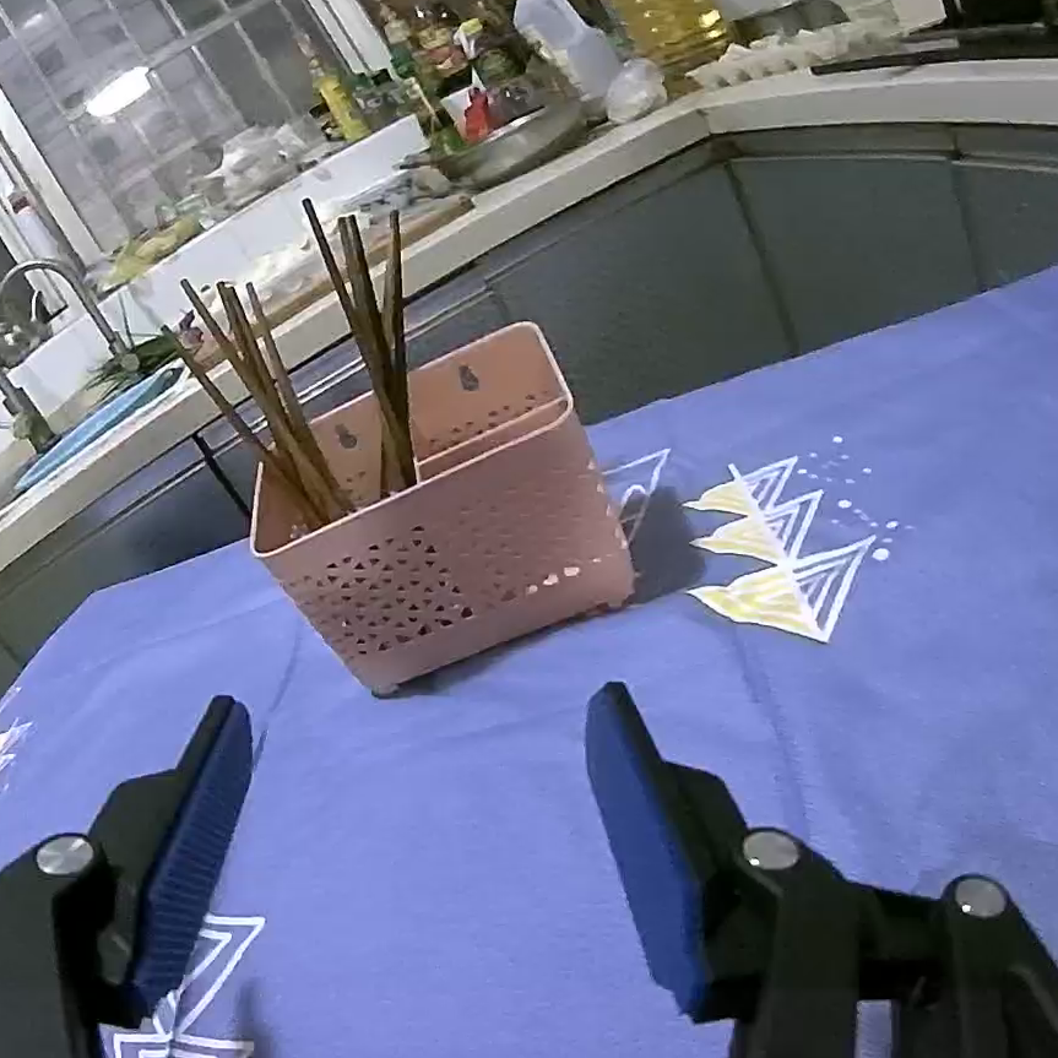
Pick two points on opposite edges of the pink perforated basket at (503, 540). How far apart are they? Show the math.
Physical size ≈ 15.6 cm
Opposite edges: (278, 581), (592, 453)
Size in pixels = √((592 − 278)² + (581 − 453)²) = 339 px
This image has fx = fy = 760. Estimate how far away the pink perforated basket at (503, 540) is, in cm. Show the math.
Distance from the camera = focal length × physical size ÷ size in pixels = 760 × 15.6 ÷ 339 = 35.0 cm
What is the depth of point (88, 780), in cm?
46.3
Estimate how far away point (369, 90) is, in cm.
122.6
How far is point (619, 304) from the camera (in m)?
0.89
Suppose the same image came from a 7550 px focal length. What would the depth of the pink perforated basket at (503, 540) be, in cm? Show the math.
Distance from the camera = focal length × physical size ÷ size in pixels = 7550 × 15.6 ÷ 339 = 347.4 cm
